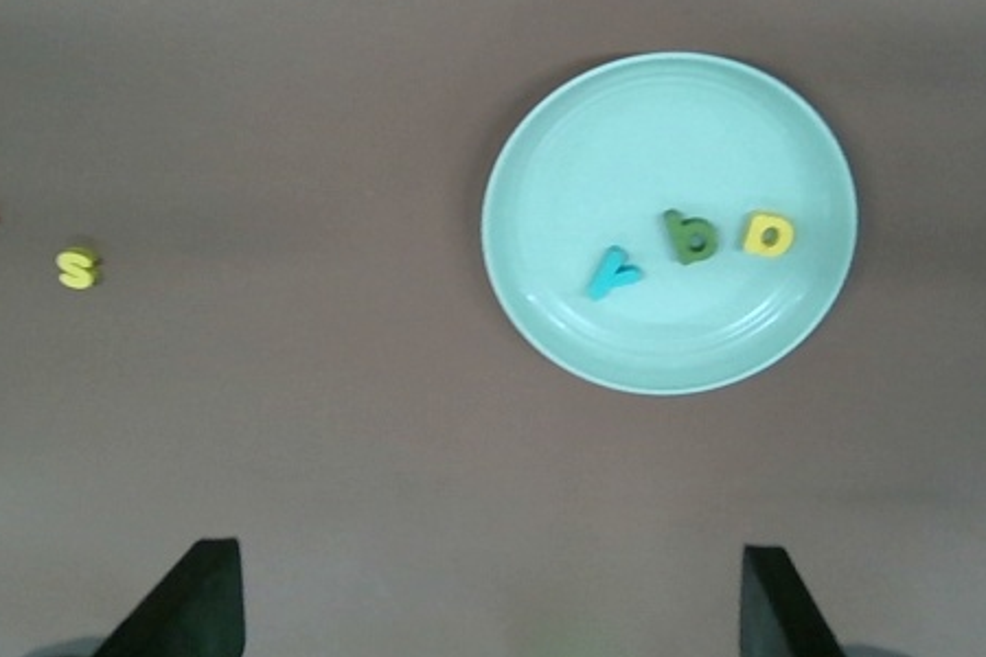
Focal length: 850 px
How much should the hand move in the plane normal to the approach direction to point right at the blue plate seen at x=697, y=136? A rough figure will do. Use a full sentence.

To line the gripper up with the blue plate seen at x=697, y=136 in its own frame, it should move 9 cm right and 9 cm up.

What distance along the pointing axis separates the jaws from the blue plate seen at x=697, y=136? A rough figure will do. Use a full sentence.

The forward distance from the fingertips along the approach axis to the blue plate seen at x=697, y=136 is 30 cm.

